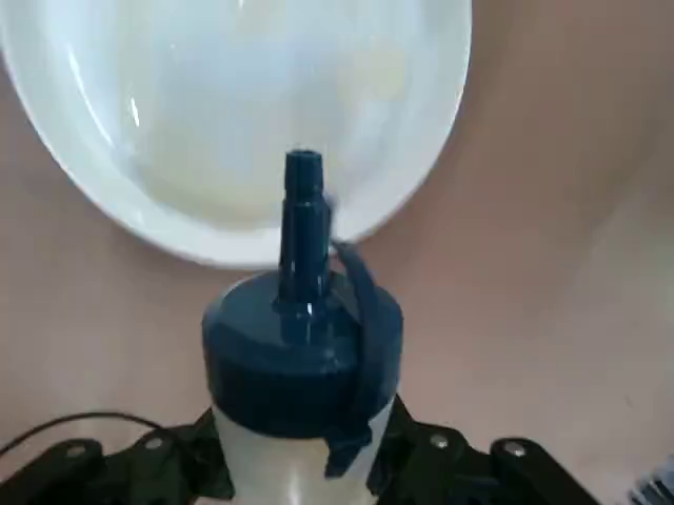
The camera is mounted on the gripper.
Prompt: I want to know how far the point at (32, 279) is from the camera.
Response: 7.8 inches.

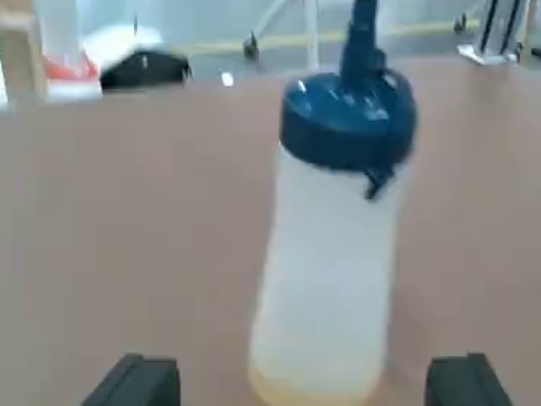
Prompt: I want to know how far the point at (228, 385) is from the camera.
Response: 11.9 inches.

